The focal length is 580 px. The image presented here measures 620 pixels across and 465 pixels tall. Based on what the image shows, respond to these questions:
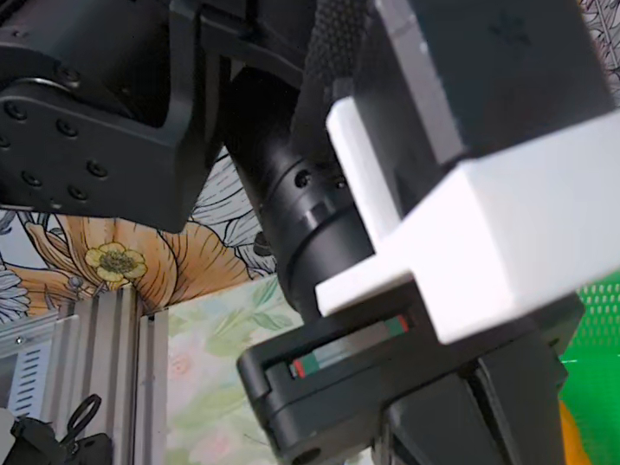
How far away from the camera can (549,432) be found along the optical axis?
134 millimetres

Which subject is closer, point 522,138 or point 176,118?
point 522,138

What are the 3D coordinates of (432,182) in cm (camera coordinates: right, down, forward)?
(1.7, -0.6, 8.0)

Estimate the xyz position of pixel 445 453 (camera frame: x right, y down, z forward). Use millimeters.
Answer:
(33, 50, 132)

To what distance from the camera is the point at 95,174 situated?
21.0cm

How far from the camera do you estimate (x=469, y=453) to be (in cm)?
13.2

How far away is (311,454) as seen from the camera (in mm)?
144

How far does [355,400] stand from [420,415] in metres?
0.016

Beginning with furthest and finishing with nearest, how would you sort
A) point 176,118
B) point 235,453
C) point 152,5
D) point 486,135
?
point 235,453, point 152,5, point 176,118, point 486,135

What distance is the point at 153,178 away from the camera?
8.00 inches

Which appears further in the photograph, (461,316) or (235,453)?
(235,453)

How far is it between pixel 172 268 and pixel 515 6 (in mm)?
725

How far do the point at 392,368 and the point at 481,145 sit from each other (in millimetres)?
78

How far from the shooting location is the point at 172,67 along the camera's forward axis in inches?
7.76

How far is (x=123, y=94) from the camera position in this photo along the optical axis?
198mm

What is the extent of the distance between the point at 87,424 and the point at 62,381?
0.077 meters

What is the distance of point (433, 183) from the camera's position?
0.263 feet

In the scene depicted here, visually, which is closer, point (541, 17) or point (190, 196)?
point (541, 17)

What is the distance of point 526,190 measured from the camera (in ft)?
0.242

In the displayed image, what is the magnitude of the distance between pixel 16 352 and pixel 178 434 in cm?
25.0

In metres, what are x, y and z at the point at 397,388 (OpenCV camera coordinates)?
(0.022, 0.035, 0.137)

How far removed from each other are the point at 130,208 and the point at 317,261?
0.230 feet

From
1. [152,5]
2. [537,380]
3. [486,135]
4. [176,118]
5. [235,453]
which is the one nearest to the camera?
[486,135]
